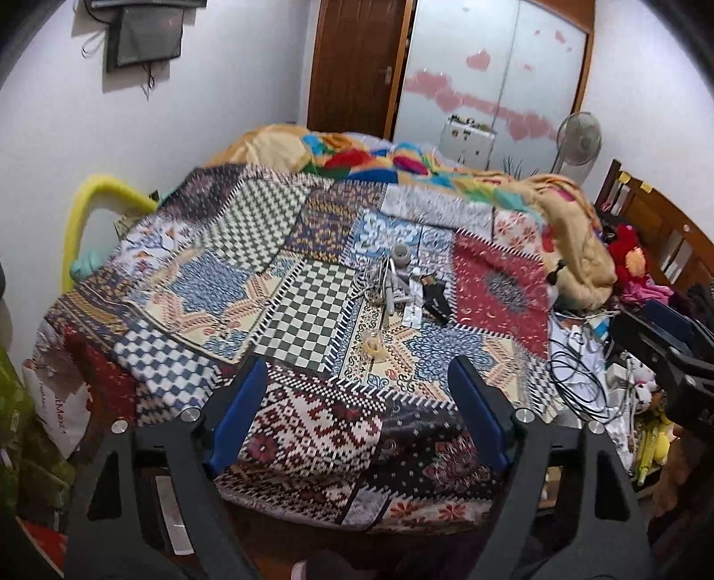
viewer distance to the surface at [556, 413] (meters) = 0.340
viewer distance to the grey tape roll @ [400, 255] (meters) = 0.491
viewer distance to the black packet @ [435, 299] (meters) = 0.421
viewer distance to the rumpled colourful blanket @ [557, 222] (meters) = 0.615
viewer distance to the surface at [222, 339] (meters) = 0.336
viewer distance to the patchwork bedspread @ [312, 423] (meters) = 0.283
